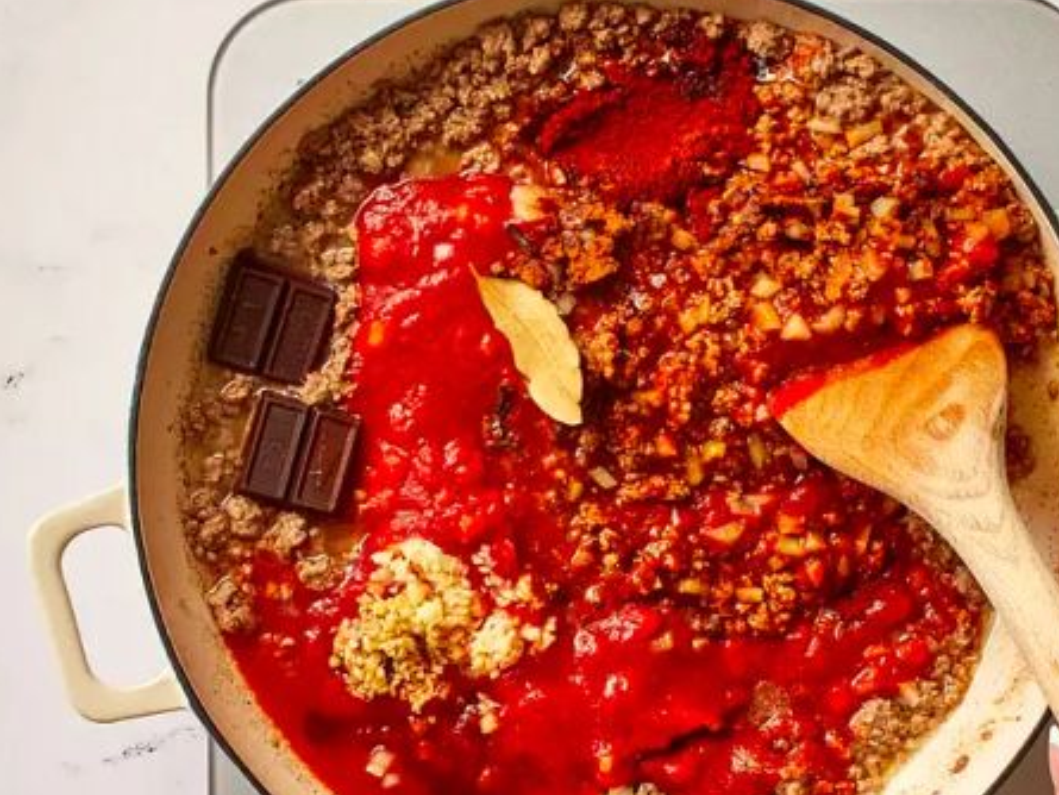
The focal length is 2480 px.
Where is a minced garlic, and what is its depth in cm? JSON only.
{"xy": [422, 629], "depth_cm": 77.0}
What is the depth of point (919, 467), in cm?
74.6
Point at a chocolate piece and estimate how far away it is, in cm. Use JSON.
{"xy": [248, 315], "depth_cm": 77.7}
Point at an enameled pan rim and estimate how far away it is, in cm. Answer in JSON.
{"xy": [976, 132], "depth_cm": 75.8}
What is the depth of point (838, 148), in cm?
77.6
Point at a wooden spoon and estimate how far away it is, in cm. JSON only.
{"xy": [974, 512], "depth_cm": 73.7}
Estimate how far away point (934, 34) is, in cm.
80.9
